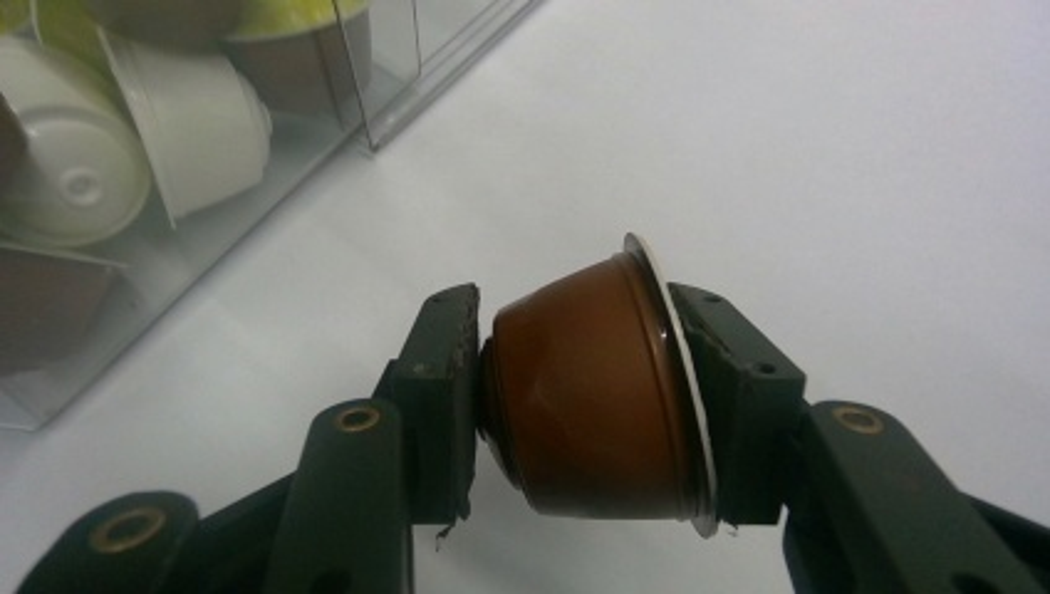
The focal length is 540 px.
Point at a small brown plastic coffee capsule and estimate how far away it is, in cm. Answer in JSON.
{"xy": [593, 404], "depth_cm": 7.8}
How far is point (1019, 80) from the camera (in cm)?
23.5
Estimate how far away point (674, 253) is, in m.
0.186
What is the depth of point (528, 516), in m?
0.149
